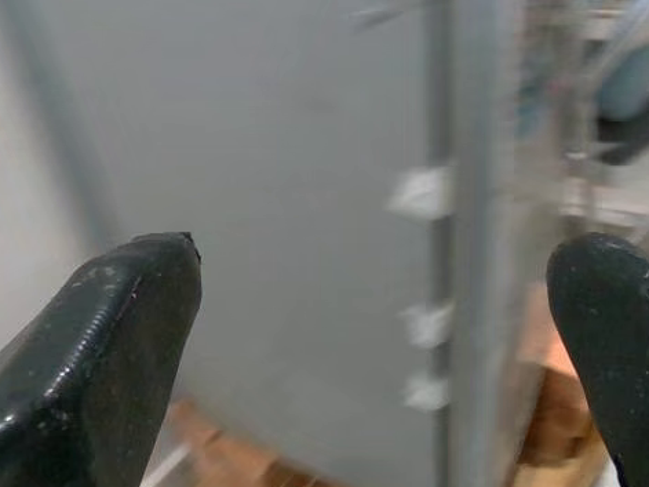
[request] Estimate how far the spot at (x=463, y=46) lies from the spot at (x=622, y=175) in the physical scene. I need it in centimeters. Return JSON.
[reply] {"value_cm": 71.9}
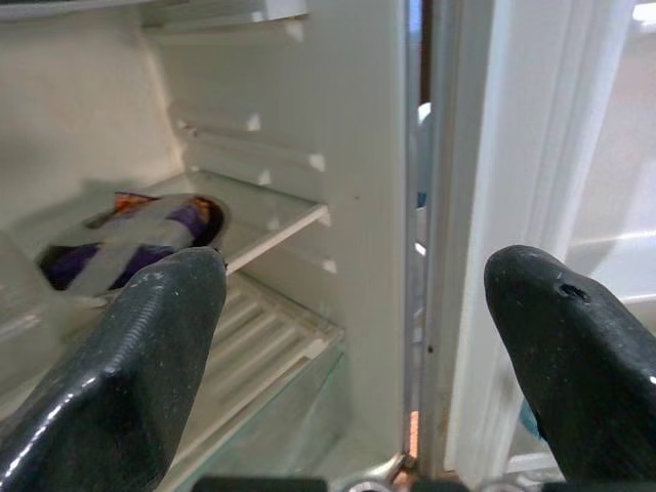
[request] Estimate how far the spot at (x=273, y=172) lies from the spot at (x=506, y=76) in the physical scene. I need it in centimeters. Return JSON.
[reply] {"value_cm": 25.9}
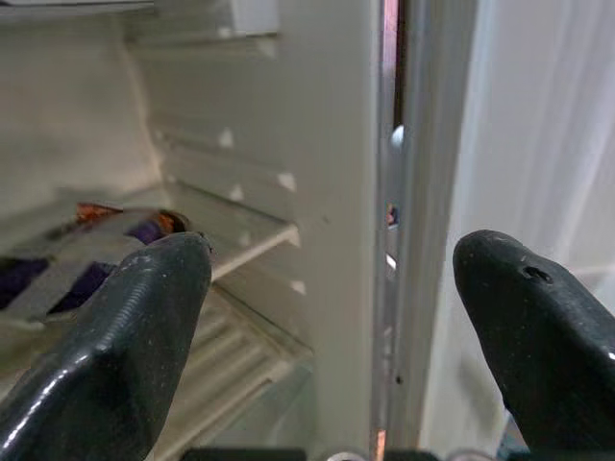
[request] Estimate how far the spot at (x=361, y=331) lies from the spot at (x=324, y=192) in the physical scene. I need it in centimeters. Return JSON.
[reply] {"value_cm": 15.3}
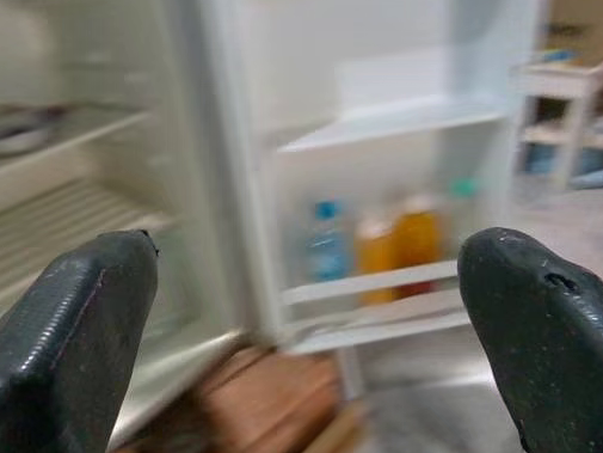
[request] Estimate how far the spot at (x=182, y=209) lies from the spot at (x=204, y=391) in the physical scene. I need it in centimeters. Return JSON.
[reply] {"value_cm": 31.6}
